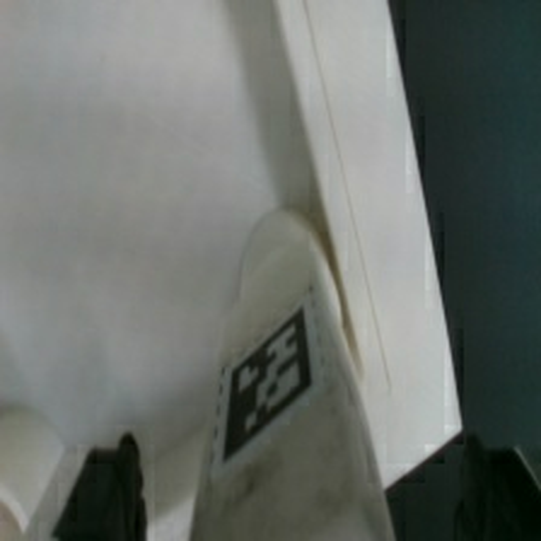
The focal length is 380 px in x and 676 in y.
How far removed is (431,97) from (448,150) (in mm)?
13

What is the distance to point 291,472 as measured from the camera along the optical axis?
0.209 feet

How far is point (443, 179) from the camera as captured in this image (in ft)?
0.468

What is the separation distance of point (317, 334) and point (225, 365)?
2.9cm

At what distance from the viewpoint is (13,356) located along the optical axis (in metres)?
0.148

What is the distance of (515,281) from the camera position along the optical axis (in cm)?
15.2

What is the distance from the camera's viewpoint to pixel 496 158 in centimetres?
14.2

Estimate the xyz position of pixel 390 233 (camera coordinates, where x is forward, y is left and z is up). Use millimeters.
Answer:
(117, -35, 6)

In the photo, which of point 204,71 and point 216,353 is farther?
point 216,353

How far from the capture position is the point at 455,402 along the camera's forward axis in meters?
0.130

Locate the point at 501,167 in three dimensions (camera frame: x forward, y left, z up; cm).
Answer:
(14.3, -8.4, 2.1)

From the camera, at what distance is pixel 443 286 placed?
15.1 cm

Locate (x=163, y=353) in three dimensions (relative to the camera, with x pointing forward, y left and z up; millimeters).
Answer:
(150, 44, -19)

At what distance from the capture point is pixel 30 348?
0.148m

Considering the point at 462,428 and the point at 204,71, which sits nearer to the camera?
the point at 204,71

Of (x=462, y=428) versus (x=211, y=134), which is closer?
(x=211, y=134)

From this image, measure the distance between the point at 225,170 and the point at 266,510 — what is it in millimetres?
87

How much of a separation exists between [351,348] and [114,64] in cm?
9.6

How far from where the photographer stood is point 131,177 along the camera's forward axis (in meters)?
0.136

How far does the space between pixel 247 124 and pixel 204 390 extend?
0.062 m

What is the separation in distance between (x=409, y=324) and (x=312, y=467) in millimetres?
72
